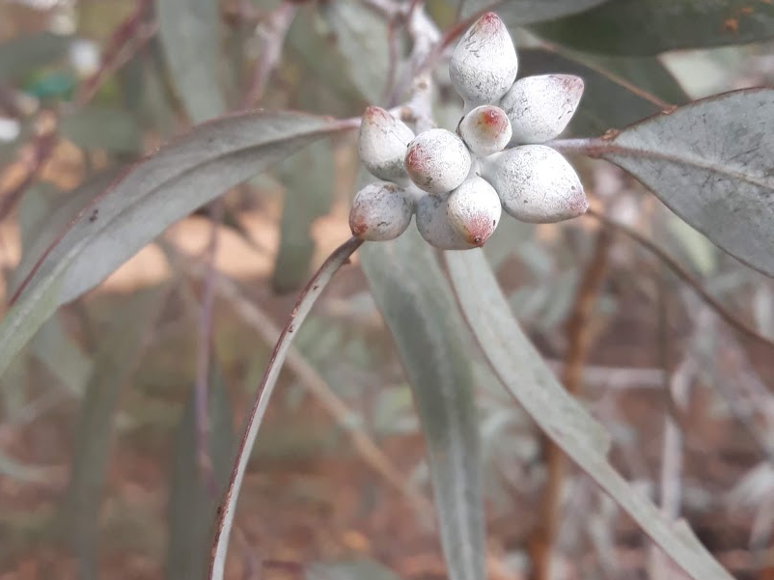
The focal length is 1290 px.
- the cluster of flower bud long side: 3.8 cm.
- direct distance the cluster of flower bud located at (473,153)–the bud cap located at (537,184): 1.4 cm.
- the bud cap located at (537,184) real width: 1.1 cm.
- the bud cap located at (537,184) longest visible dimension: 1.5 cm.
